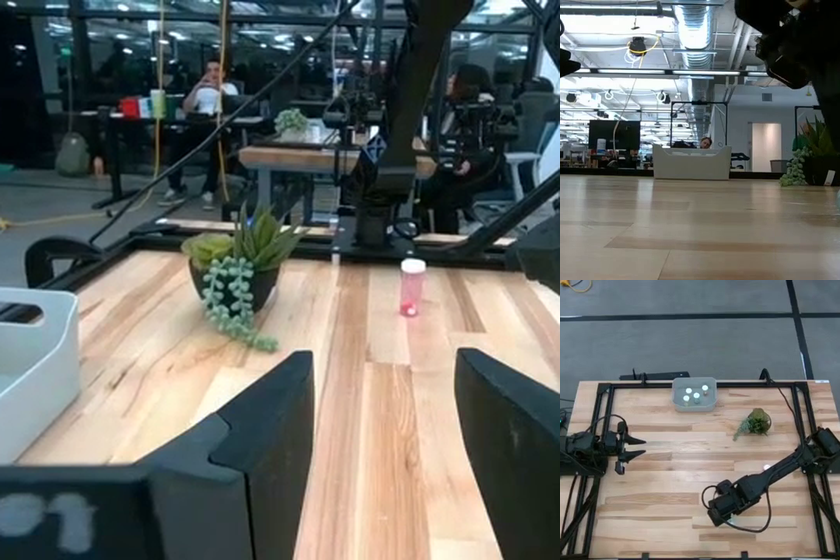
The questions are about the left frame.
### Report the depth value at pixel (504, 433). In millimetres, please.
76

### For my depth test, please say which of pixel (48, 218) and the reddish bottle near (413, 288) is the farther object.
pixel (48, 218)

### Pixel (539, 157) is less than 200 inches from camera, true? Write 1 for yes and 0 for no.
1

